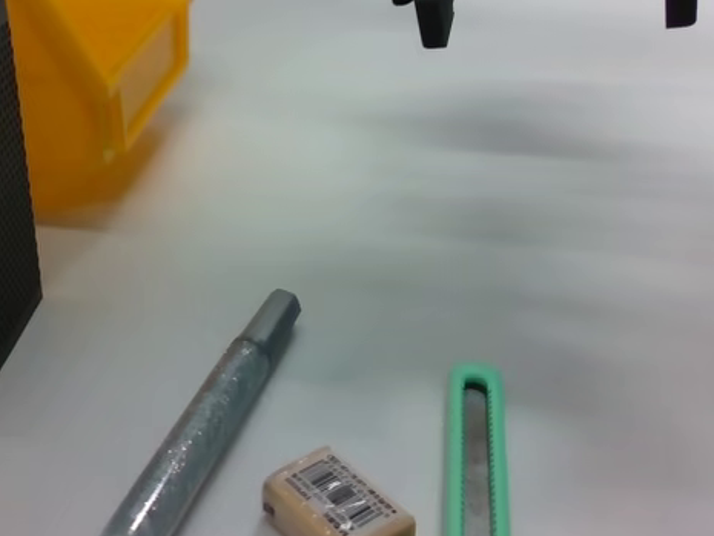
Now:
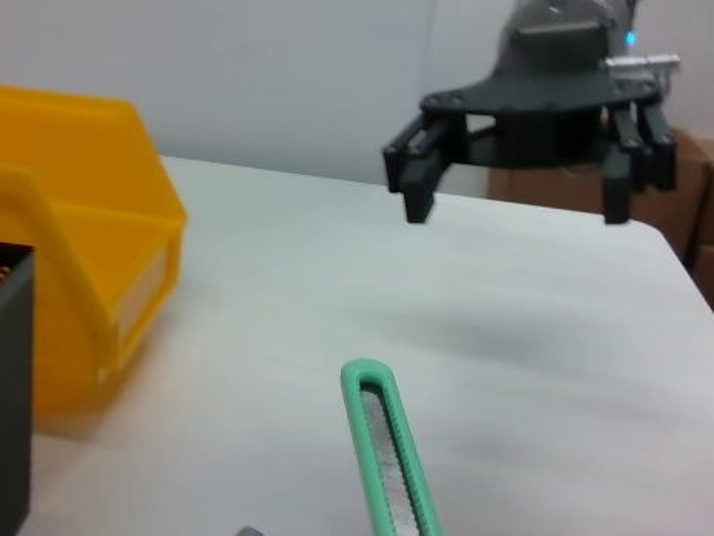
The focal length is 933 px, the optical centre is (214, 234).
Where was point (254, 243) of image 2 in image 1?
[271, 33]
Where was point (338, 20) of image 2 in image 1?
out of view
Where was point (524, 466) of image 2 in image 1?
[576, 223]
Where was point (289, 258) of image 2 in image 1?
[310, 45]
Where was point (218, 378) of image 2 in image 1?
[237, 163]
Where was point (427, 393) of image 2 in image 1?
[466, 162]
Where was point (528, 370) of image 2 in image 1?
[577, 132]
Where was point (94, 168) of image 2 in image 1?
out of view
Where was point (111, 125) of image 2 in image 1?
out of view
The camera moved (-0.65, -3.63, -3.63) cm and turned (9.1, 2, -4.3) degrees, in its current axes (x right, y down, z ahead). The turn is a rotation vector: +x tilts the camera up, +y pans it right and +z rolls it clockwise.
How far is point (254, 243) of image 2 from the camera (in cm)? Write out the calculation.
In image 1: (271, 33)
Lens distortion: small
Corrected for the turn = (271, 33) rotated by (-9.1, -2, 4.3) degrees = (247, 188)
Disparity in y = 188 - 243 = -55 px
Pixels from centre = 188 - 234 = -46 px
Depth = (focal length * move down - pixels from centre * move ahead) / disparity = (933 * (-3.63) - (-46) * (-3.63)) / (-55) = (-3386.79 - 166.98) / (-55) = -3553.77 / (-55) = 64.6 cm
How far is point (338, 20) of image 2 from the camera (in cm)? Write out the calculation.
In image 1: out of view, so can't triangulate
Depth by eye ~ 80.0 cm
